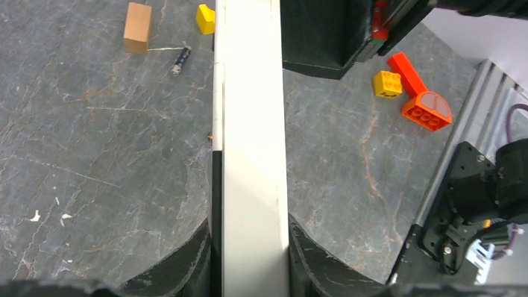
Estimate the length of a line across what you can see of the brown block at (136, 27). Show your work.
Real size ≈ 2.5 cm
Edge pixels: (125, 27), (149, 29)
Apparent size = sqrt((149 - 125)^2 + (29 - 27)^2) = 24 px
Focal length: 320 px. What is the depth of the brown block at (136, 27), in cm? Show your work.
Distance from the camera = focal length * real size / apparent size = 320 * 2.5 / 24 = 33.3 cm
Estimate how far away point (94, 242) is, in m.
0.31
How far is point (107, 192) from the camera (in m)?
0.32
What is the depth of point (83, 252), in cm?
30.2
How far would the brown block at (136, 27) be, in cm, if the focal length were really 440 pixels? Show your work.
Distance from the camera = focal length * real size / apparent size = 440 * 2.5 / 24 = 45.8 cm
